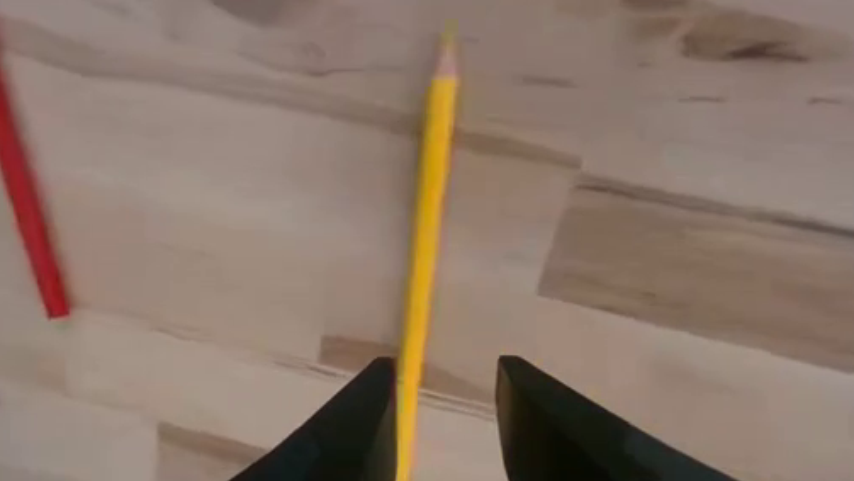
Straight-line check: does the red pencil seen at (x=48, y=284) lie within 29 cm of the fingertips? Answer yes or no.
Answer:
Yes
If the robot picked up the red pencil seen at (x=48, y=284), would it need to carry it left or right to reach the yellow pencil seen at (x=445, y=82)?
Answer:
right
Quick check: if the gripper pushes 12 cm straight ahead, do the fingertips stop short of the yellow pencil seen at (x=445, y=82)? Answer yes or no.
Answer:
No
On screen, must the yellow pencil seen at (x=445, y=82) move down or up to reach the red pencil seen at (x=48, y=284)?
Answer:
down
